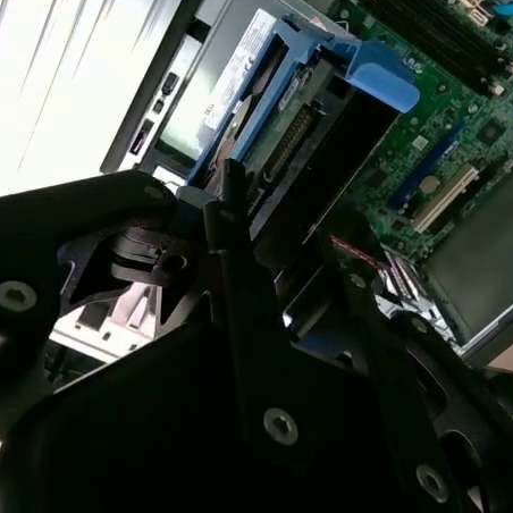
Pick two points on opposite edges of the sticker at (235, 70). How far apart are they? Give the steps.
Physical size ≈ 7.8 cm
Endpoints: (205, 125), (268, 12)
Apparent size = √((268 − 205)² + (125 − 12)²) = 129 px
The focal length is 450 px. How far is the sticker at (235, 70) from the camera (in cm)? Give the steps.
Distance from the camera = focal length × physical size / apparent size = 450 × 7.8 / 129 = 27.2 cm
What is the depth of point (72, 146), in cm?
47.5
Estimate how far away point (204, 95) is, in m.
0.288
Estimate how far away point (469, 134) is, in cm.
44.3
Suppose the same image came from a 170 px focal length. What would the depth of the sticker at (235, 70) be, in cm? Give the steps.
Distance from the camera = focal length × physical size / apparent size = 170 × 7.8 / 129 = 10.3 cm
